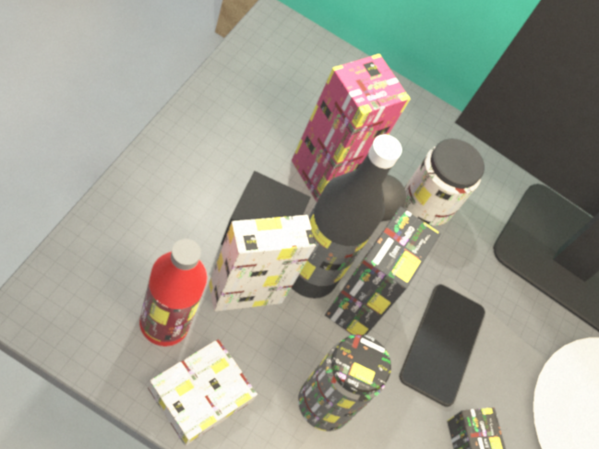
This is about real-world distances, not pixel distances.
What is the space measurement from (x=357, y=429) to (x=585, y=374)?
0.338 meters

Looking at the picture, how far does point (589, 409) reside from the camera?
3.673 ft

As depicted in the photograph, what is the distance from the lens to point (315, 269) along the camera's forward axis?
103.3 cm

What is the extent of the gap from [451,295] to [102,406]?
483 mm

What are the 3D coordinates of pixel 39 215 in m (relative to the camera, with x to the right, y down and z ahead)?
(-0.634, -0.023, 2.032)

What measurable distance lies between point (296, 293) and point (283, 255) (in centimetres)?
15.7

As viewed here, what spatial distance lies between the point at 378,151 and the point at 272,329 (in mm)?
314

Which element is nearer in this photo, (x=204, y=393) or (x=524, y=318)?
(x=204, y=393)

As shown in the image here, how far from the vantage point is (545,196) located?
1273 millimetres

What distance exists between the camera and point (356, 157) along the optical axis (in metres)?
1.105

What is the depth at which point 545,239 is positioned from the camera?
1233mm

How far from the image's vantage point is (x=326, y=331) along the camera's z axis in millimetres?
1081

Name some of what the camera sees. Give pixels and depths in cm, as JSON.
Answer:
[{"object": "jar", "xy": [344, 383], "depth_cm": 89.1}, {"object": "bottle", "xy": [346, 219], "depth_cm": 93.4}, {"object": "box", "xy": [383, 273], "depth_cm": 95.1}]

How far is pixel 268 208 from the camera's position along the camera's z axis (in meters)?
1.062

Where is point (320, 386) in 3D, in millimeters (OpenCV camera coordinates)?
(24, 181, 937)

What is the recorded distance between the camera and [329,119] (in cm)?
106.9
